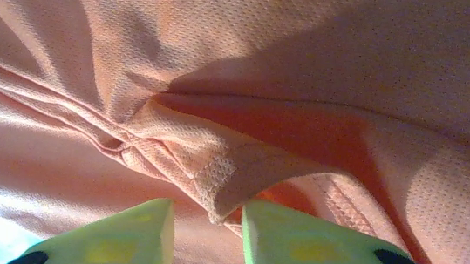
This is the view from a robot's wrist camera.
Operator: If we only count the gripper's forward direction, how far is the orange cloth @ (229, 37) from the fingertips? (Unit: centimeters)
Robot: 3.3 cm.
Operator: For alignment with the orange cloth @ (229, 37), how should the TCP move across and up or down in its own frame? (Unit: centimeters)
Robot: Right: 0.7 cm / up: 4.0 cm.
